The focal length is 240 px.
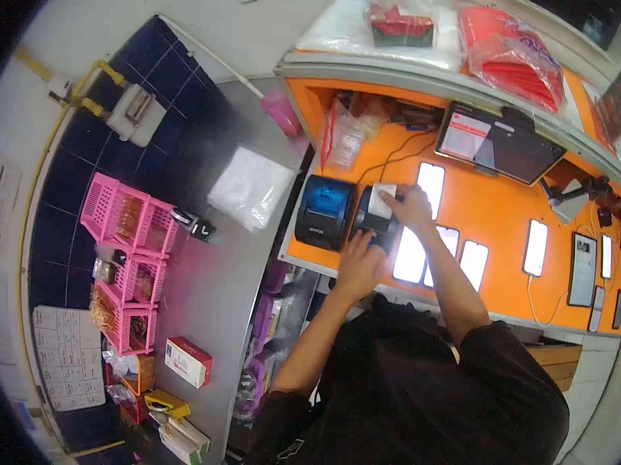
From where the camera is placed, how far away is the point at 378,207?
1.773 ft

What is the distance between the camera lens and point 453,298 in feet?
1.142

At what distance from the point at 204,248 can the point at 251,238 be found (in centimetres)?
18.5

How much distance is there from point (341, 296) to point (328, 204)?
238 millimetres

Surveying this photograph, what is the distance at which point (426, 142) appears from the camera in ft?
2.075

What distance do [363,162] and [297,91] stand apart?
0.305 meters

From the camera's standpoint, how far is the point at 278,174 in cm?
69.7

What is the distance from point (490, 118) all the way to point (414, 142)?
0.366m

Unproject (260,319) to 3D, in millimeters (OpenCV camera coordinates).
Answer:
(-252, 425, 1106)

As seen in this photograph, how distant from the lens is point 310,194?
59.5 cm

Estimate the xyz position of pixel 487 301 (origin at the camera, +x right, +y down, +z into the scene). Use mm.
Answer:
(468, 189, 491)

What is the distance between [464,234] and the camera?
0.545 m

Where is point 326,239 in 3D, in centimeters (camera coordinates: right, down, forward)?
(4.0, 1.6, 59.5)

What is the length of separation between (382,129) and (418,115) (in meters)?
0.131

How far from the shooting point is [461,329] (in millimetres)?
326

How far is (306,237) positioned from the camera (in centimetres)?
60.9

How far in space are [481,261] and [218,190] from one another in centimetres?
82.3

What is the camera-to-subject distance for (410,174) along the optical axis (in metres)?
0.636
